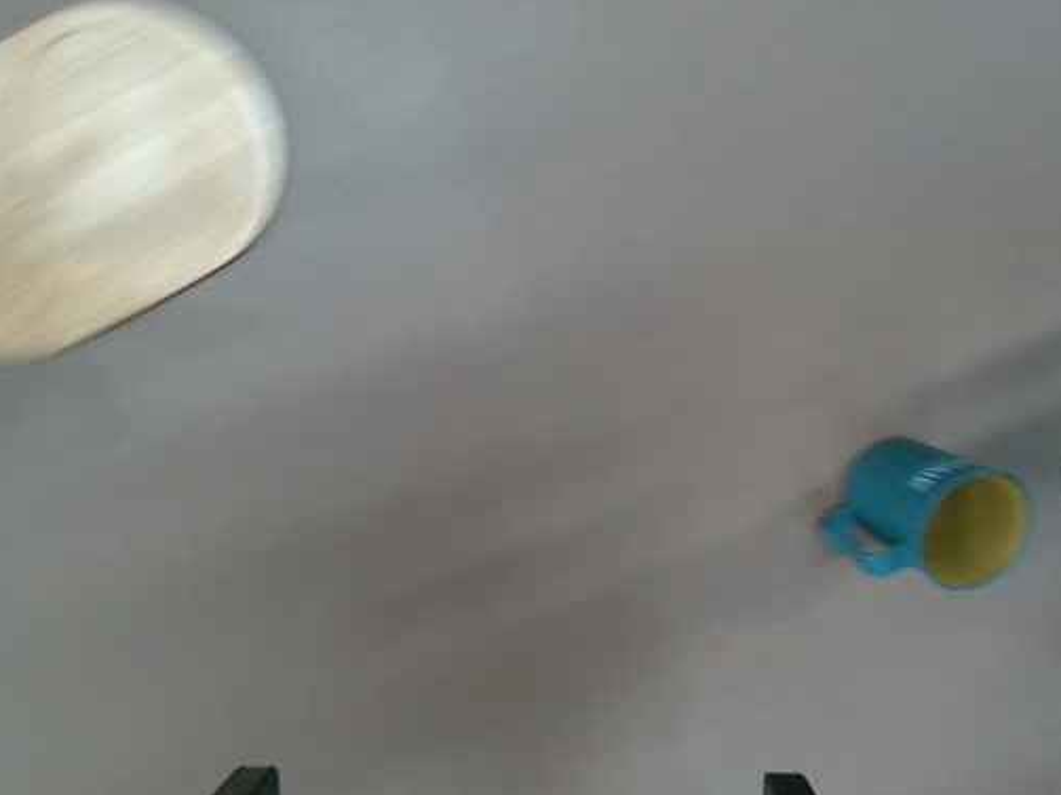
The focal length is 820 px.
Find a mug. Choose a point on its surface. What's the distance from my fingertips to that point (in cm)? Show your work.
Where the fingertips would meet: at (524, 784), depth ~ 16.4 cm
Mug: at (899, 509), depth ~ 52.1 cm
Ahead = object depth - fingertip depth = 52.1 - 16.4 = 35.7 cm
Right of the fingertips ~ 21.7 cm
Down from the fingertips ~ -4.0 cm
Straight-line distance = sqrt(ahead**2 + right**2 + down**2) = sqrt(35.7**2 + 21.7**2 + (-4.0)**2) = 42.0 cm
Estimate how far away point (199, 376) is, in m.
0.464
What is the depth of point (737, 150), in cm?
49.5
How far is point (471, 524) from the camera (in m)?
0.527
